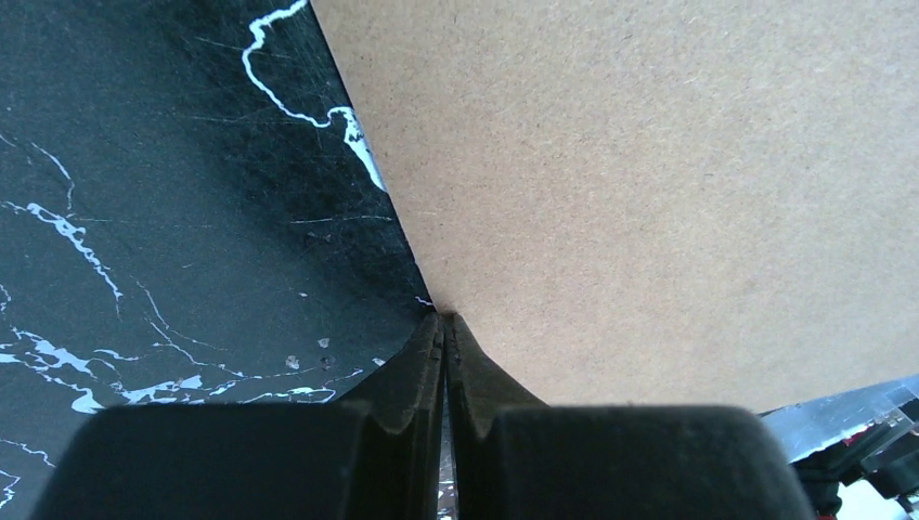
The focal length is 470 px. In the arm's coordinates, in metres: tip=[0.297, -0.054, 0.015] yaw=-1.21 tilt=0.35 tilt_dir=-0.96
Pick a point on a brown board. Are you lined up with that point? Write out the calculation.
Brown board: at (646, 154)
Spot straight below the gripper: (443, 320)
Error right in the image ≈ 0.053 m
Error up in the image ≈ 0.054 m
Image right, in the arm's axes = (cos(yaw), sin(yaw)) = (cos(-1.21), sin(-1.21)) = (0.353, -0.936)
Image up, in the arm's axes = (-sin(yaw), cos(yaw)) = (0.936, 0.353)
Move = error right × image right + error up × image up = 0.053 × (0.353, -0.936) + 0.054 × (0.936, 0.353) = (0.069, -0.031) m
Goal = tip + move = (0.297, -0.054) + (0.069, -0.031) = (0.366, -0.085) m
Length of the move = √(0.069² + (-0.031)²) = 0.076 m
Lined up (within 0.02 m)? 0.076 ≥ 0.02, so no
